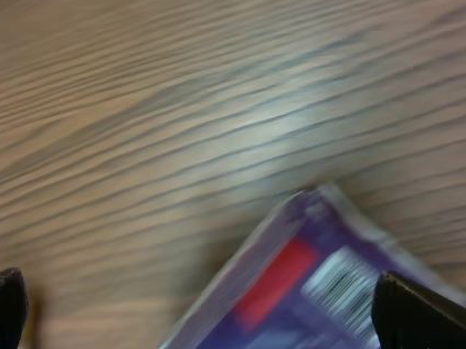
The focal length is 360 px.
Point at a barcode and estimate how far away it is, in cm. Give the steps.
Location: (339, 286)
Edges: (336, 321), (377, 273)
Apparent span = sqrt((377 - 336)**2 + (321 - 273)**2) = 63 px
Real span ~ 3.3 cm
Depth = focal length * real span / apparent span = 360 * 3.3 / 63 = 18.9 cm
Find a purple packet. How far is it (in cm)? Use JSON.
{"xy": [283, 306], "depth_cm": 19.2}
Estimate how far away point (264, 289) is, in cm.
19.4
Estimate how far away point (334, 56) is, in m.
0.188
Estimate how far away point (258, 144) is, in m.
0.197
